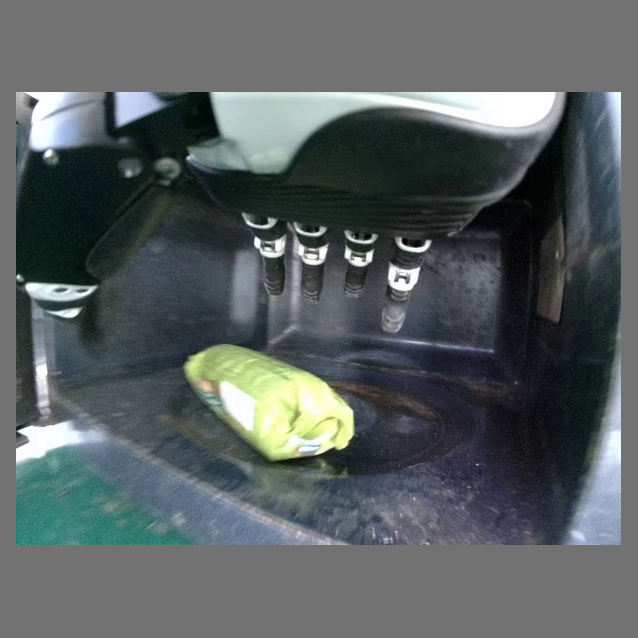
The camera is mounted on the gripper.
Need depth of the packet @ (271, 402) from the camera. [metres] about 0.177 meters
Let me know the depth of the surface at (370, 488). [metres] about 0.141 meters
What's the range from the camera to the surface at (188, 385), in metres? about 0.252 meters
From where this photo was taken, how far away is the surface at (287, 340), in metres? about 0.440 meters
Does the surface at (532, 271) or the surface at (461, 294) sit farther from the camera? the surface at (461, 294)
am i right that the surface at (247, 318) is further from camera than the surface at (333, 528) yes
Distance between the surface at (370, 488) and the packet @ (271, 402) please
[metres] about 0.068 meters
